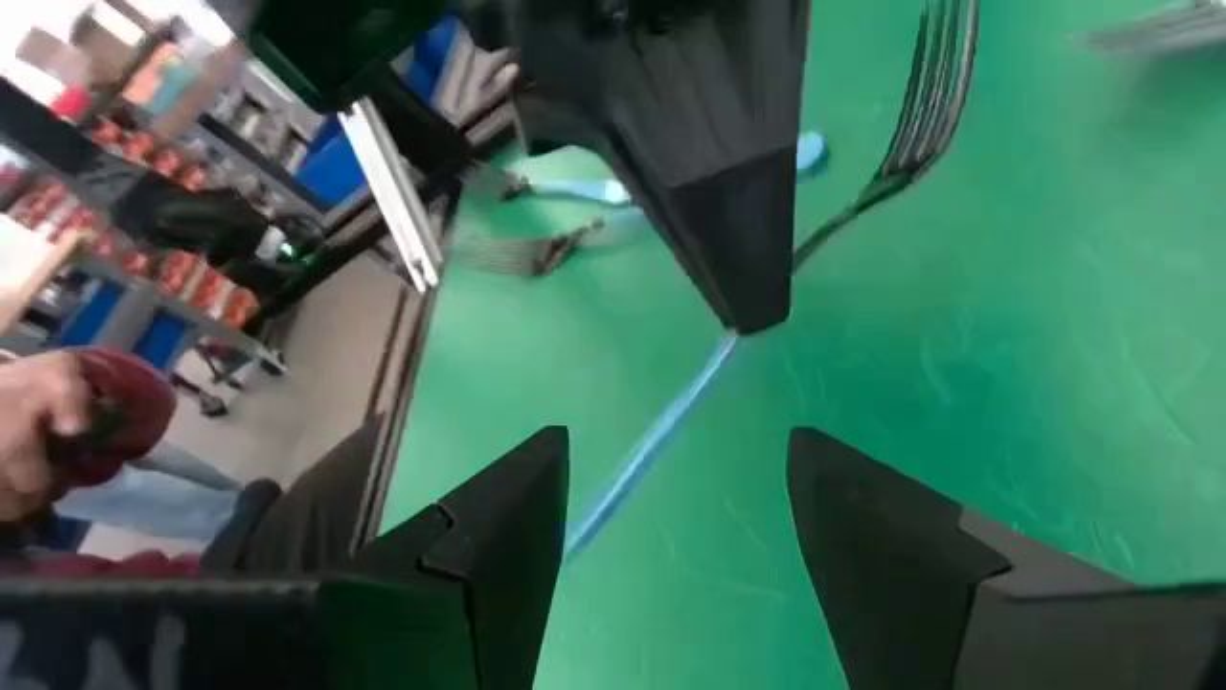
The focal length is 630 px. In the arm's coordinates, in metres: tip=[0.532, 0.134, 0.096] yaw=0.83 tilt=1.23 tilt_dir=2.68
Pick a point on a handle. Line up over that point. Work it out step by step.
Handle: pixel (659, 436)
Where the gripper would land: (866, 599)
Error right in the picture ≈ -0.056 m
Error up in the picture ≈ 0.071 m
Picture right, in the arm's axes = (cos(yaw), sin(yaw)) = (cos(0.83), sin(0.83)) = (0.675, 0.738)
Picture up, in the arm's axes = (-sin(yaw), cos(yaw)) = (-0.738, 0.675)
Move = error right * picture right + error up * picture up = -0.056 * (0.675, 0.738) + 0.071 * (-0.738, 0.675) = (-0.090, 0.007) m
Goal = tip + move = (0.532, 0.134) + (-0.090, 0.007) = (0.442, 0.141) m
Distance to move = sqrt((-0.090)^2 + 0.007^2) = 0.090 m
Lined up before moving (within 0.02 m)? 0.090 >= 0.02, so no
